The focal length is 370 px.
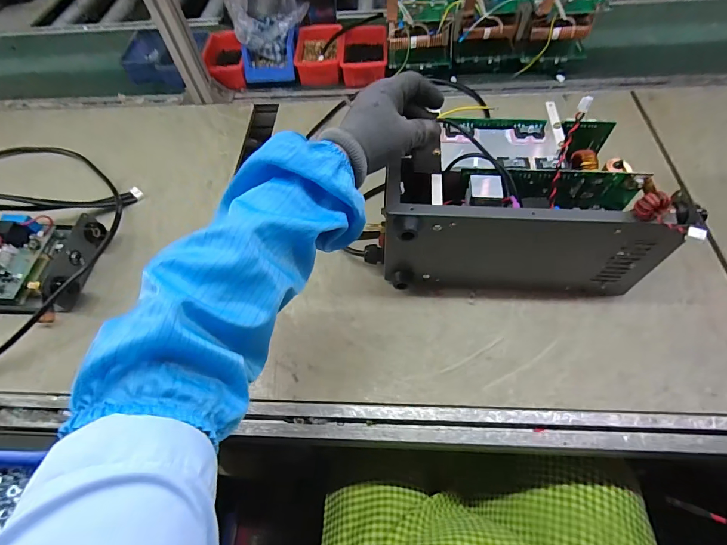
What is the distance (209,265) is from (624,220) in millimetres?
411

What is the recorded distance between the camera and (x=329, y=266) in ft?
1.826

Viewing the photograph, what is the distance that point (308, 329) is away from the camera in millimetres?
509

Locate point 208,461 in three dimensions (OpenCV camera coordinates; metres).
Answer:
(-0.086, 0.105, 0.203)

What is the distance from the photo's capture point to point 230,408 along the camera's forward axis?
9.48 inches

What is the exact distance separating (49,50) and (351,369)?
3.824 ft

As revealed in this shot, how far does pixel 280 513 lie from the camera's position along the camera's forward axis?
2.524ft

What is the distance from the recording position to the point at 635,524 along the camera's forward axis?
45.8 centimetres

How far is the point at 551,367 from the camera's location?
1.494ft

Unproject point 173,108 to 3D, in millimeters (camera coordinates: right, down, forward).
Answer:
(-398, -344, 769)

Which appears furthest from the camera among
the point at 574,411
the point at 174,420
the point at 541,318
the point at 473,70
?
the point at 473,70

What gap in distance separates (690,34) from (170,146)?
3.869 ft

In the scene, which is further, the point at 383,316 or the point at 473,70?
the point at 473,70

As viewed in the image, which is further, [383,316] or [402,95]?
[383,316]

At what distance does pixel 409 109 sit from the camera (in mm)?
381

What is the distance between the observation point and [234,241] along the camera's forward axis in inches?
9.90

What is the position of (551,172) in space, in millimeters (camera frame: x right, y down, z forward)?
(230, -123, 450)

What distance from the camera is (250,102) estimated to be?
782 mm

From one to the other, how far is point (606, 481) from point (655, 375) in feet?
0.527

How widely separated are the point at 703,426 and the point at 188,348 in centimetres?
54.0

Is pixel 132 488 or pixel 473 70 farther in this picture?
pixel 473 70

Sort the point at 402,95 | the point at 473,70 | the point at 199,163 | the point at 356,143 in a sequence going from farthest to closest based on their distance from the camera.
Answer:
the point at 473,70
the point at 199,163
the point at 402,95
the point at 356,143

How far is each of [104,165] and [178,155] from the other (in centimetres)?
13.4
